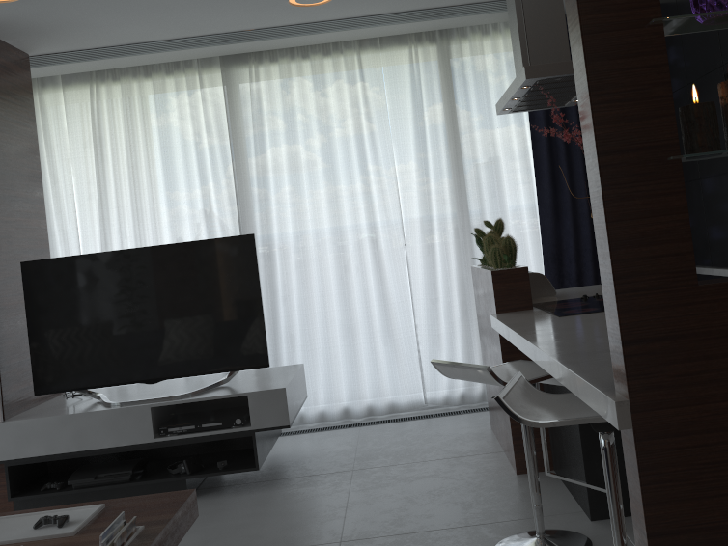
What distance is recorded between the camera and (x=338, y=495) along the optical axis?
4117 mm

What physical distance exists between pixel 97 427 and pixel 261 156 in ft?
7.17

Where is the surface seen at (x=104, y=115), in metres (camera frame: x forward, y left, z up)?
(5.89, 1.79, 1.09)

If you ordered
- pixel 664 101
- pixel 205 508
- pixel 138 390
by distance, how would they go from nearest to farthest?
pixel 664 101 → pixel 205 508 → pixel 138 390

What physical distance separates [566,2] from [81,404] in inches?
143

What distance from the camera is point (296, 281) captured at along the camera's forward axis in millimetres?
5853

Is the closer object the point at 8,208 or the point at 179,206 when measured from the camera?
the point at 8,208

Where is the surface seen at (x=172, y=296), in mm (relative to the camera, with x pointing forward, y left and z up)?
(4514, 999, -120)

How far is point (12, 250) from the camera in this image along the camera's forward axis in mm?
4672

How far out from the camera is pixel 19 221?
4.80 meters

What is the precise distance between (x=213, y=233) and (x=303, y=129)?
0.94 meters

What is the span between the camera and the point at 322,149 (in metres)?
5.77

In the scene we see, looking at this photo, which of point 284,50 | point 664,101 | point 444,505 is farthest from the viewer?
point 284,50

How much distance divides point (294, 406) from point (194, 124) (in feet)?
7.37

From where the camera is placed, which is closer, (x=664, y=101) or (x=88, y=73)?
(x=664, y=101)

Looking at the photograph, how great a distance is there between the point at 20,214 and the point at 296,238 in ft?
5.76

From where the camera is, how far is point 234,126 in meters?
5.81

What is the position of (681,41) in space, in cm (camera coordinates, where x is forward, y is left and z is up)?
(524, -200, 146)

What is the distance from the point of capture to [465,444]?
15.7 feet

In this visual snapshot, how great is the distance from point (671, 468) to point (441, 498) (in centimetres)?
217

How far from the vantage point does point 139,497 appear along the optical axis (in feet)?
10.5

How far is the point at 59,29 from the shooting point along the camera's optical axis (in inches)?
185

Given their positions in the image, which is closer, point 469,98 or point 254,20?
point 254,20
